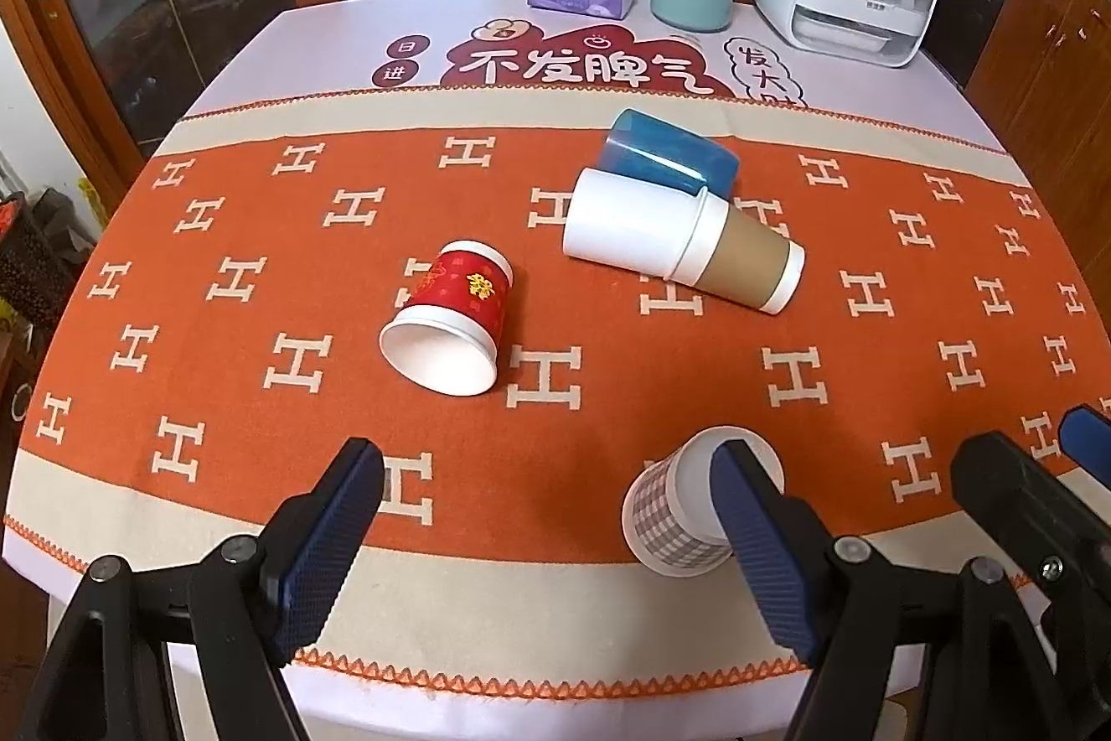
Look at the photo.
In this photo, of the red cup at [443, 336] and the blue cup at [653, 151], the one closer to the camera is the red cup.
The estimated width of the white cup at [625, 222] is 86 mm.
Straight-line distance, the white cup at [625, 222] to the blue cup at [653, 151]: 81 mm.
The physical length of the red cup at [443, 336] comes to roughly 98 mm.
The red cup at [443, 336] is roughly 60 mm across.
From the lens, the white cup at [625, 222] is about 348 mm away.
